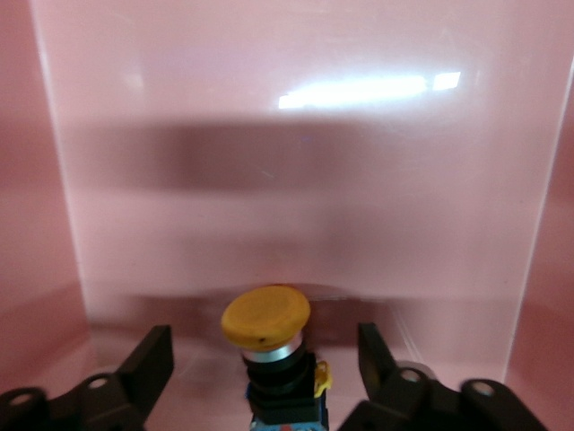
Operator: distance from the bin wall near <269, 135> to the button near <265, 317>?
Robot: 3.1 inches.
Operator: Next: depth of the surface at <349, 360> minus depth of the bin wall near <269, 135>.
Robot: 1.0 inches.
Operator: How far is the surface at <465, 391> away from the surface at <349, 360>?
Robot: 3.3 inches.
Operator: What is the range offset of the surface at <385, 309> behind the surface at <487, 142>?
Robot: 0.9 inches.
Operator: How much distance separates the camera from the button near <265, 317>?
Robot: 5.9 inches.
